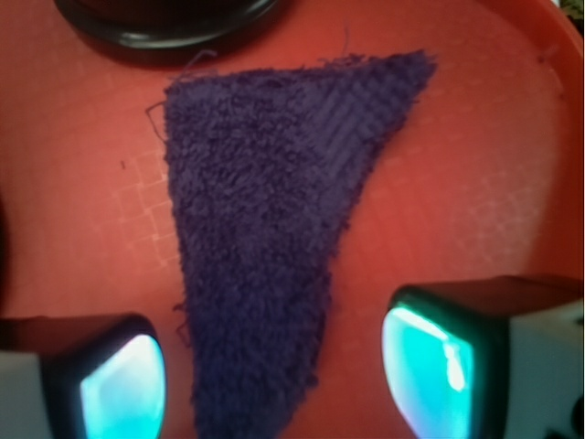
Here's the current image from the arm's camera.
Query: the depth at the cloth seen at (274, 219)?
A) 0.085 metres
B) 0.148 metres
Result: A
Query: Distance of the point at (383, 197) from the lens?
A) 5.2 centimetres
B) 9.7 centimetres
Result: B
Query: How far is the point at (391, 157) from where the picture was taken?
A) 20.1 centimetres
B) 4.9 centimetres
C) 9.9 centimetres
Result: C
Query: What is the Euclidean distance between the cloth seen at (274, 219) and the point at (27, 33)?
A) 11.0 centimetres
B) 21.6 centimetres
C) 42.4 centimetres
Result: A
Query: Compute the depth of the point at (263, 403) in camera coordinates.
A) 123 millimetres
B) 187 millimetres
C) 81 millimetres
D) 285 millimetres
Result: C
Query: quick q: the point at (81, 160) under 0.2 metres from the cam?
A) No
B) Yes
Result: B
